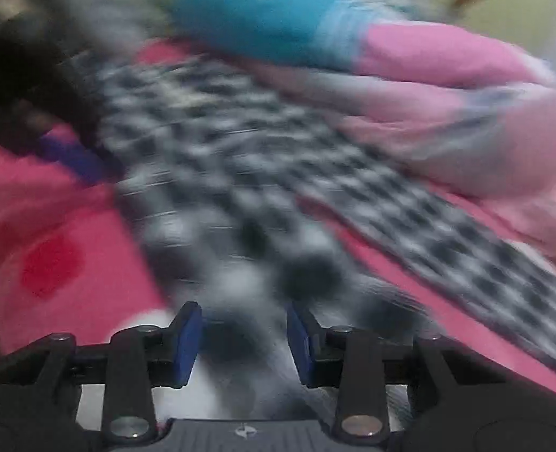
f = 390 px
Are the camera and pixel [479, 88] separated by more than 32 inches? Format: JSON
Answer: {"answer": false}
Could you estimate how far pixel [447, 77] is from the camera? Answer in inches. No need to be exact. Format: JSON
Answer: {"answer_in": 26}
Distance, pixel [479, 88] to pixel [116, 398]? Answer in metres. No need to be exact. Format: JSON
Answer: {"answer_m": 0.75}
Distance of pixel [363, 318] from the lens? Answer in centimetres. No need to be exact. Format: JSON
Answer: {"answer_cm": 27}
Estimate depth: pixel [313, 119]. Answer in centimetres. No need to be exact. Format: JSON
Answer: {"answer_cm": 67}
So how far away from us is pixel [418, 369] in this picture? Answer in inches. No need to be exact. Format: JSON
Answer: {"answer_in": 3}
